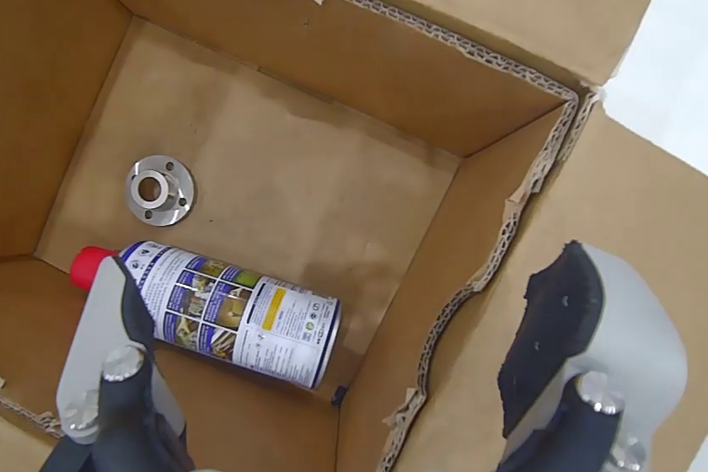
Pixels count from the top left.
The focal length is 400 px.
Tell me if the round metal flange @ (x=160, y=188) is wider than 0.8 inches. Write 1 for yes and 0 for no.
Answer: 1
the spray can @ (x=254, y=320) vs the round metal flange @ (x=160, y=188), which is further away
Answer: The round metal flange.
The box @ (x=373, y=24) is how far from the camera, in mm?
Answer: 169 millimetres.
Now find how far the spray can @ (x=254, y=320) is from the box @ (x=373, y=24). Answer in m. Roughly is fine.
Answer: 0.18 metres.
